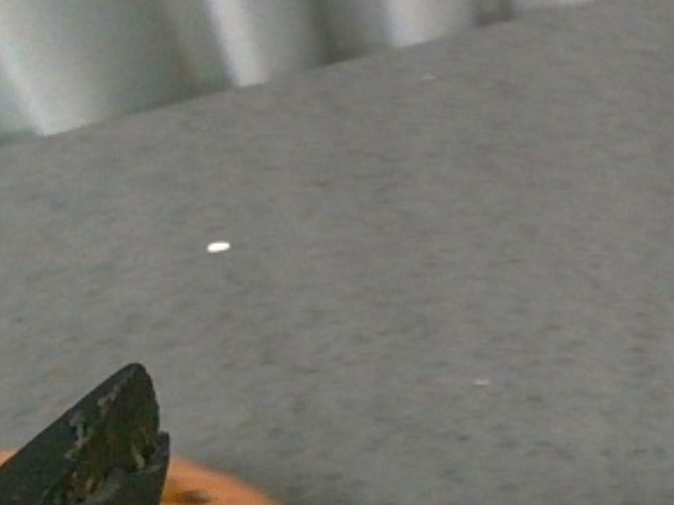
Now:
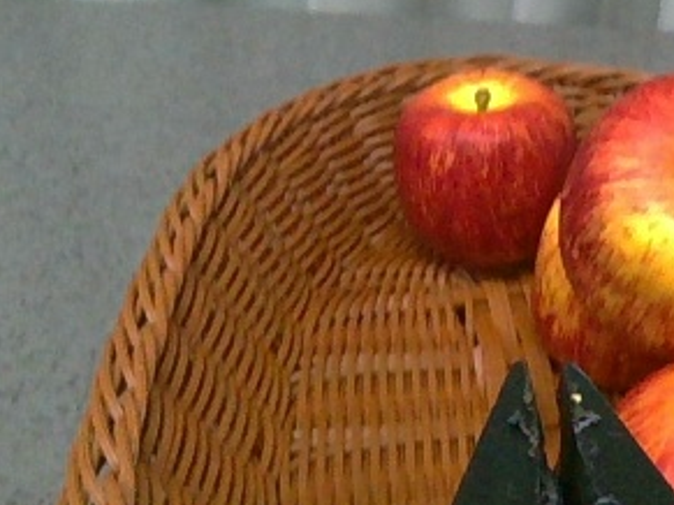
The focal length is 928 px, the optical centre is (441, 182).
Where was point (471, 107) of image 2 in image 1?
out of view
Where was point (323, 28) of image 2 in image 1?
out of view
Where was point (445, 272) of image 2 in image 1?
out of view
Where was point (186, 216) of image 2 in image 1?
out of view
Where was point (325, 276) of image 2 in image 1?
out of view
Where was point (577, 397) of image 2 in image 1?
on the gripper
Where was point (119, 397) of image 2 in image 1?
out of view
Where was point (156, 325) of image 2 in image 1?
out of view
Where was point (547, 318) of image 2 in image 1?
out of view
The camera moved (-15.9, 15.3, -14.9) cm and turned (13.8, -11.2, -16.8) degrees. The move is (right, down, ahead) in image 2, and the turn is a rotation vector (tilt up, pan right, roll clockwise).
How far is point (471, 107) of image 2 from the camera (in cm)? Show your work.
Same point in image 1: out of view, so can't triangulate
Estimated depth ~ 33.5 cm
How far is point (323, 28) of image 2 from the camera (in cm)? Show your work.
Same point in image 1: out of view, so can't triangulate
Estimated depth ~ 61.0 cm
